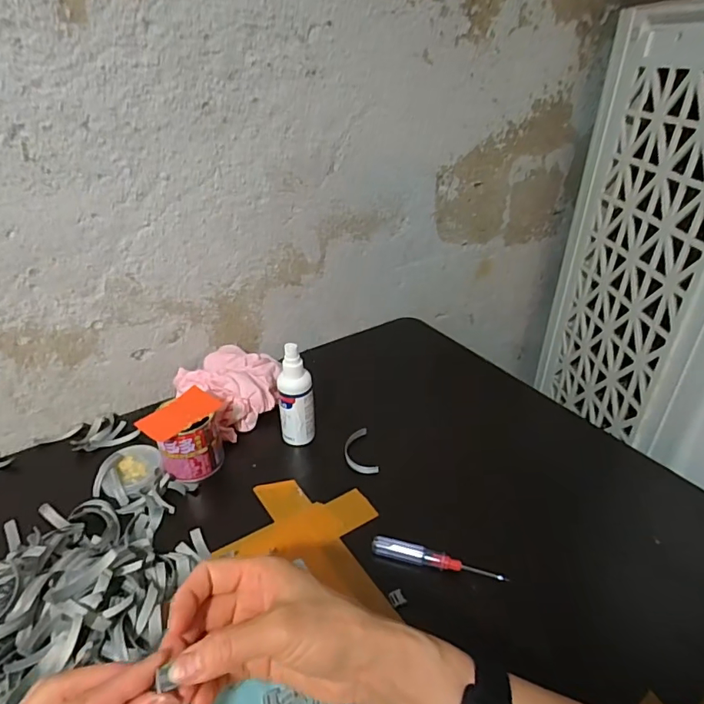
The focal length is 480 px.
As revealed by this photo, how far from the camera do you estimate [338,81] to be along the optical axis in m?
0.60

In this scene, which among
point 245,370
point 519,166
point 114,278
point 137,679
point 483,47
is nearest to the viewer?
point 137,679

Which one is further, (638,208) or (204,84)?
(638,208)

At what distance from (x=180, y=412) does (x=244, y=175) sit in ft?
0.95

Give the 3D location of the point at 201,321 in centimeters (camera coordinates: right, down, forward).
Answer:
(-19.8, -4.0, 63.7)

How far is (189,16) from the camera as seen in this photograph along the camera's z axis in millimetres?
483

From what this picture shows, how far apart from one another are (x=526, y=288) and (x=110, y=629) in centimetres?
93.9

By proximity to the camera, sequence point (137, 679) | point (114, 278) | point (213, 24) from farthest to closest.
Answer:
point (114, 278), point (213, 24), point (137, 679)

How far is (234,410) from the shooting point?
577 millimetres

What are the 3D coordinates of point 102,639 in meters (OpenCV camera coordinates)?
(-0.189, 0.218, 0.366)

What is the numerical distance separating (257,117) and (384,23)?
20.4 centimetres

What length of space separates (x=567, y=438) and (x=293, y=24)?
1.954ft

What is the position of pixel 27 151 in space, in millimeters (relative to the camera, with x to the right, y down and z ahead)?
(-308, -190, 458)

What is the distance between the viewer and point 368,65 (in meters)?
0.61

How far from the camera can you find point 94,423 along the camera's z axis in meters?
0.60

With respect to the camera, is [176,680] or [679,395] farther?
[679,395]

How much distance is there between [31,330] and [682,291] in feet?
2.54

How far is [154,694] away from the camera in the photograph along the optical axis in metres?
0.26

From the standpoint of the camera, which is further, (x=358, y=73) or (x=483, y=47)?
(x=483, y=47)

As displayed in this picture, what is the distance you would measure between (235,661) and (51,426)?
443 mm

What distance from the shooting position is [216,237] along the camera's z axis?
0.60 m

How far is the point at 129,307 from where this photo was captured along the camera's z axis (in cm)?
57.6

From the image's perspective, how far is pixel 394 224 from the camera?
29.72 inches
